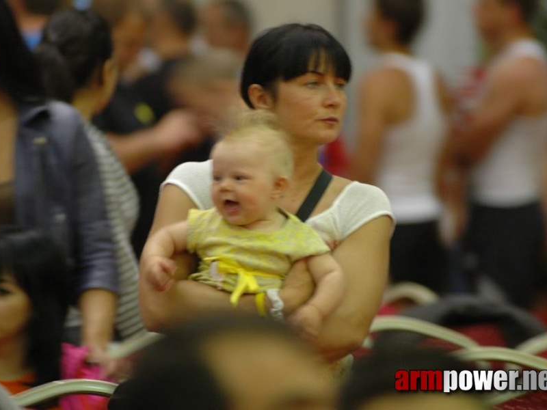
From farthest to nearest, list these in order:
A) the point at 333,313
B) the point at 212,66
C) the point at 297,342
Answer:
the point at 212,66 → the point at 333,313 → the point at 297,342

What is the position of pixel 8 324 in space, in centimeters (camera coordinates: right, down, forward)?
(-68, 31, 652)

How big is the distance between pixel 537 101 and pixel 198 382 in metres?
8.39

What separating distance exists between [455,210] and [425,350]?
924cm

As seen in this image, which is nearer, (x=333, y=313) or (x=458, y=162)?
(x=333, y=313)

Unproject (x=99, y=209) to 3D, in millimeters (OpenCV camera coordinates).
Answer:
(-507, 13, 7387)

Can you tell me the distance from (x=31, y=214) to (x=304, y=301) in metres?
1.85

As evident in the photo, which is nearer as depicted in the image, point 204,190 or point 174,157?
point 204,190

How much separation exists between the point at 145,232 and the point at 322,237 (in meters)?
5.02

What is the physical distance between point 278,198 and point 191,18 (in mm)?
8469

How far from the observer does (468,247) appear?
12.0 m

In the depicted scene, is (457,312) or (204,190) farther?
(457,312)

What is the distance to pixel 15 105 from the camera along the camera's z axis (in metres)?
7.34

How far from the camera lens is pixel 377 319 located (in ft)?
25.3

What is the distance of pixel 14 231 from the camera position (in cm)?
667

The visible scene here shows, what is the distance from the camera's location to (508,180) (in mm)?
11546

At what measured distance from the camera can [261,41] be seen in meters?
5.89

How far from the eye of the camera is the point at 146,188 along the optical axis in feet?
35.6

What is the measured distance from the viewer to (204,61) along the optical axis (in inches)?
428

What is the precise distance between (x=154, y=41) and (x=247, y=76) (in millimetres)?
10337

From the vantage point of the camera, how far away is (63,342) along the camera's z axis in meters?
7.02

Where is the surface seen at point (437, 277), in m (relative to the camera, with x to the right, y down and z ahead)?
(0.76, 0.34, 11.72)

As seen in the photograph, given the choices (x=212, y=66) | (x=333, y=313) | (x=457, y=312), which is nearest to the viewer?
(x=333, y=313)
